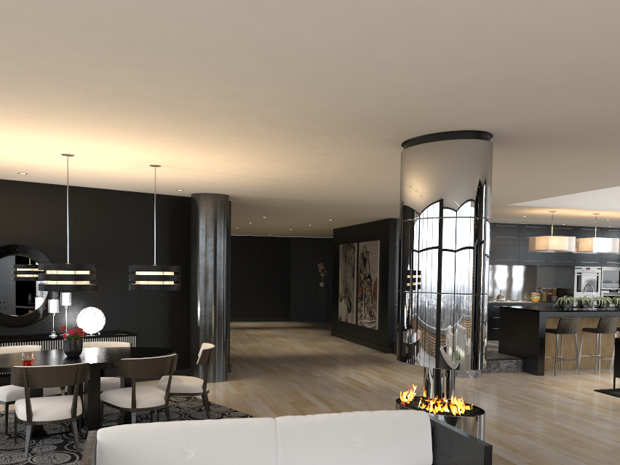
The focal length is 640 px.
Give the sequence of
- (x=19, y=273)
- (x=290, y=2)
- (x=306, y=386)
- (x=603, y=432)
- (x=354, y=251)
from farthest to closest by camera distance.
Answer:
(x=354, y=251) > (x=306, y=386) > (x=19, y=273) > (x=603, y=432) > (x=290, y=2)

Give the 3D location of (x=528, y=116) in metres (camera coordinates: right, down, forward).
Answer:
(1.52, -0.80, 4.52)

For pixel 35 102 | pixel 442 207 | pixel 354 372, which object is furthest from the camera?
pixel 354 372

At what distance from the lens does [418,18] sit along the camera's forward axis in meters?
2.87

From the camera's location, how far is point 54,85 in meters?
4.04

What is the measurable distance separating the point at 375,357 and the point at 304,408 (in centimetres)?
483

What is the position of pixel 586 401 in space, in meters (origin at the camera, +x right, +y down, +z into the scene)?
(3.62, 2.20, 8.11)

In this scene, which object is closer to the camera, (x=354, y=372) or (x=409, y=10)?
(x=409, y=10)

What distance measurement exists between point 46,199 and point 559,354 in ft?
28.0

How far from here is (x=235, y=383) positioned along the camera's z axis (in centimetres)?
919

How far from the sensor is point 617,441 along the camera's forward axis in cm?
612

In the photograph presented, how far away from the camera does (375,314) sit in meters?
13.4

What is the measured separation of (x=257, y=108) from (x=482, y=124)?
1655 mm

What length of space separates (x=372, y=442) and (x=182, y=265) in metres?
6.54

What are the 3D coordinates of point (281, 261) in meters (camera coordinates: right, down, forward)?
(-0.92, 0.95, 20.74)

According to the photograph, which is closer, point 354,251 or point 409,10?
point 409,10

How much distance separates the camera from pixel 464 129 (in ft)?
16.2

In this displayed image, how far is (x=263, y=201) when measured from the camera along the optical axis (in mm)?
10408

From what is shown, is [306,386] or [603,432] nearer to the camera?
[603,432]

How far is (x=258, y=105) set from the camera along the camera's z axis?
4.40 metres

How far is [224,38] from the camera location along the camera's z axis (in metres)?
3.17

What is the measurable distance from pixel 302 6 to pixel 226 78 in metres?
1.12

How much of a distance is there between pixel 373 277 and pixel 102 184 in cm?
661
